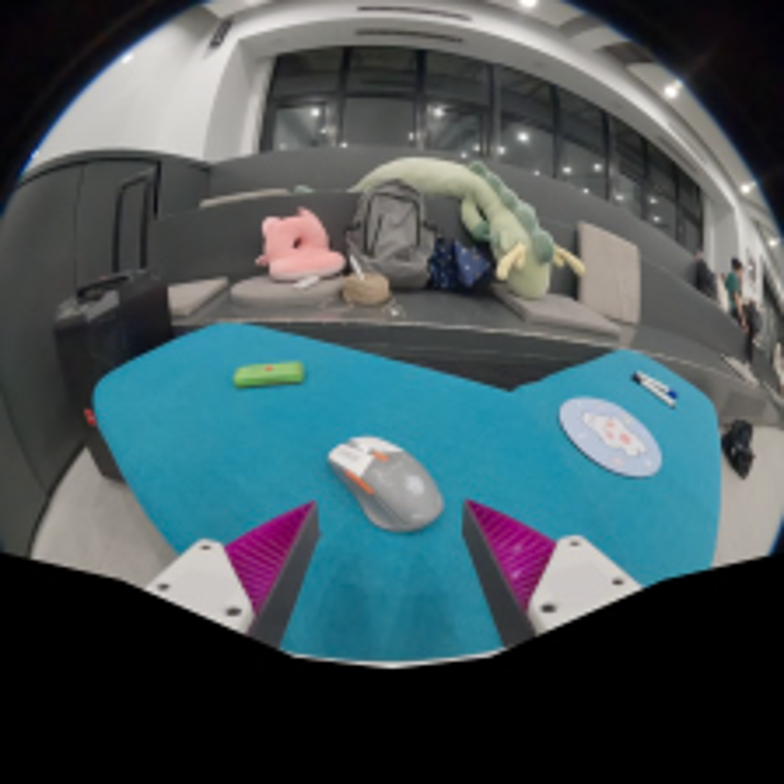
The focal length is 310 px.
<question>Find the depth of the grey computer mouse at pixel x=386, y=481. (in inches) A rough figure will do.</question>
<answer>10 inches</answer>
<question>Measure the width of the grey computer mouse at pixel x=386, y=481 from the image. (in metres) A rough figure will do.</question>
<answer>0.06 metres</answer>
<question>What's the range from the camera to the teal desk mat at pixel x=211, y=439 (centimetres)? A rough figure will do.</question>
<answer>33 centimetres</answer>
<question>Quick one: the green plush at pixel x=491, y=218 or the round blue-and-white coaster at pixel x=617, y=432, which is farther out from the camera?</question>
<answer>The green plush</answer>
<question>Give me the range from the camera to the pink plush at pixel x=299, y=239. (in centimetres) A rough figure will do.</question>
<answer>107 centimetres</answer>
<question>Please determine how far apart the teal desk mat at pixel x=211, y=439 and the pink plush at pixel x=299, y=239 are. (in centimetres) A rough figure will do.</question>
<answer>100 centimetres</answer>
